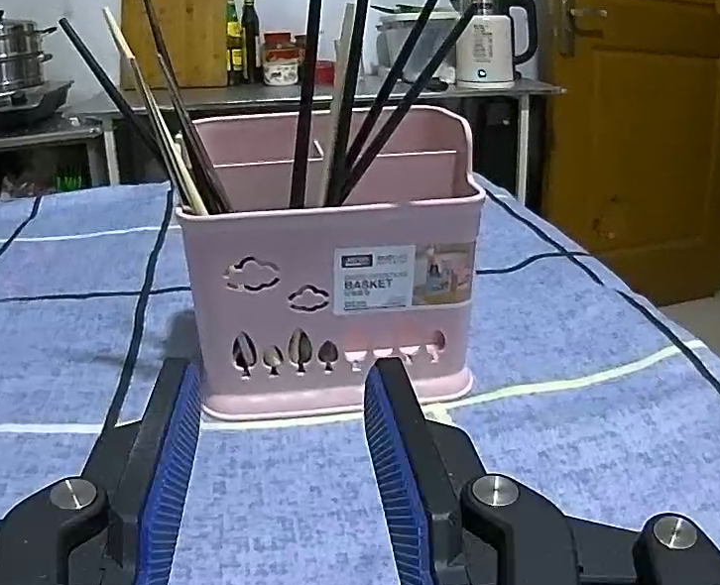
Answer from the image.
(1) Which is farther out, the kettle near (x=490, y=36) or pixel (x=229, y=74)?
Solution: Pixel (x=229, y=74).
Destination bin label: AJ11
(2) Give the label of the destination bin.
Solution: AJ11
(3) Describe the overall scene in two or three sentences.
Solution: A pink plastic basket with chopsticks standing in it sits on a table covered with a blue cloth patterned with dark and light lines. Two black gripper jaws with blue ridged pads reach in from the bottom of the view. Behind the table are a counter with kitchen items and a brown wooden door.
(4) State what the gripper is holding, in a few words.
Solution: Nothing; the jaws are open.
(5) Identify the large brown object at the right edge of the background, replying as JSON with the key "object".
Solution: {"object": "wooden door"}
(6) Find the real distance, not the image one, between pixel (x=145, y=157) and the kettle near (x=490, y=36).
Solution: Approx. 0.945m.
